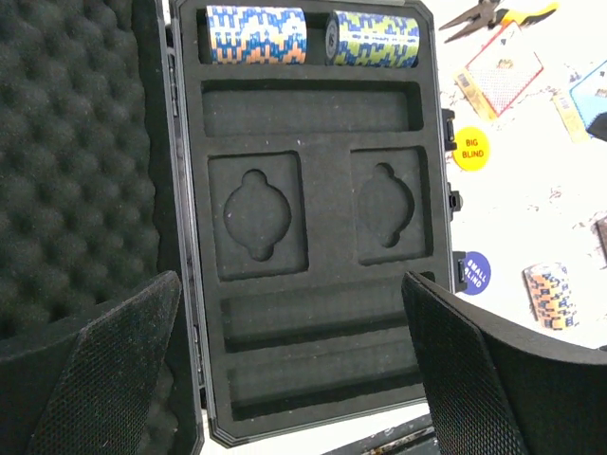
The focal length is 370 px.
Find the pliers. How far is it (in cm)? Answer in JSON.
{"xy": [481, 16], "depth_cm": 39.2}
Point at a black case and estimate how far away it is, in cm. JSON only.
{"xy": [300, 338], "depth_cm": 29.0}
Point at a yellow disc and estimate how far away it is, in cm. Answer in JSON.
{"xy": [470, 155], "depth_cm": 39.9}
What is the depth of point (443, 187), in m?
0.31
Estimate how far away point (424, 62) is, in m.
0.30
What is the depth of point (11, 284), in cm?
18.6
